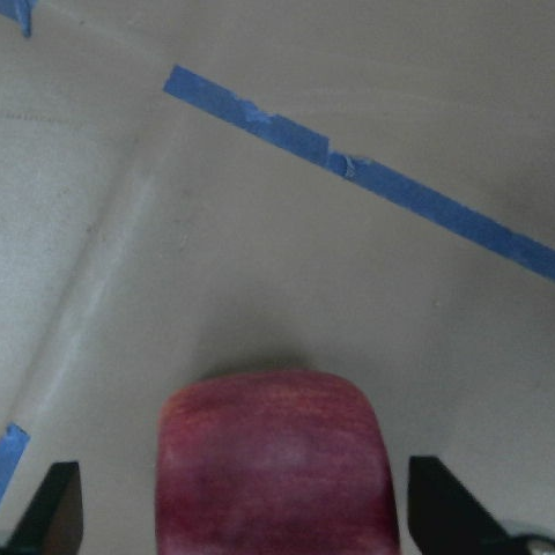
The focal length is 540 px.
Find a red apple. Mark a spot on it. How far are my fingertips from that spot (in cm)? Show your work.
Where the fingertips would meet: pixel (240, 471), depth ~ 16.0 cm
Red apple: pixel (274, 463), depth ~ 13.6 cm
Ahead = object depth - fingertip depth = 13.6 - 16.0 = -2.4 cm
Right of the fingertips ~ 0.7 cm
Down from the fingertips ~ -1.1 cm
Straight-line distance = sqrt(ahead**2 + right**2 + down**2) = sqrt((-2.4)**2 + 0.7**2 + (-1.1)**2) = 2.7 cm
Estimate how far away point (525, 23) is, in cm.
18.0
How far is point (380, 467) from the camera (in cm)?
13.8
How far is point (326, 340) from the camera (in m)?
0.194
